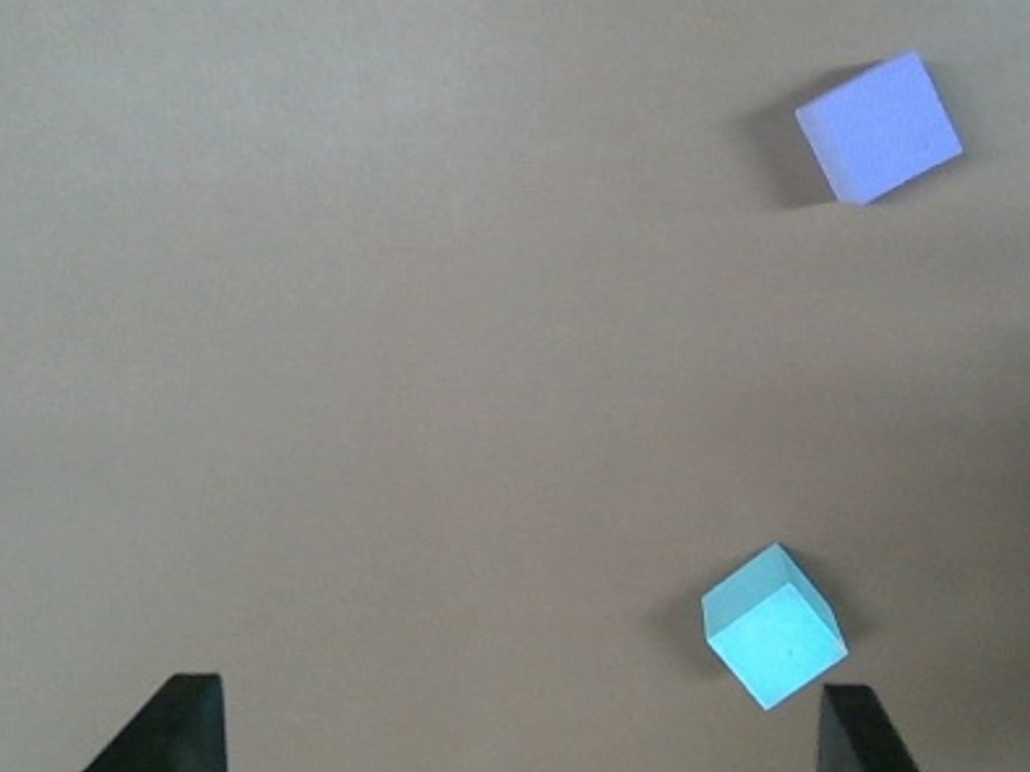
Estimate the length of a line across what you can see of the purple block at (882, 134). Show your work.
Actual span ≈ 6.0 cm
Endpoints: (855, 79), (906, 181)
Span in pixels = √((906 - 855)² + (181 - 79)²) = 114 px
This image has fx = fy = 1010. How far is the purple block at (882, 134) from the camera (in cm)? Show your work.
Depth = focal length · actual span / span in pixels = 1010 · 6.0 / 114 = 53.2 cm
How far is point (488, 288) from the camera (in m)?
0.615
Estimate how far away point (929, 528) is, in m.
0.637
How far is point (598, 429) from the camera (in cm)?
63.2
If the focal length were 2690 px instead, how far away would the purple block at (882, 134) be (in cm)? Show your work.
Depth = focal length · actual span / span in pixels = 2690 · 6.0 / 114 = 141.6 cm
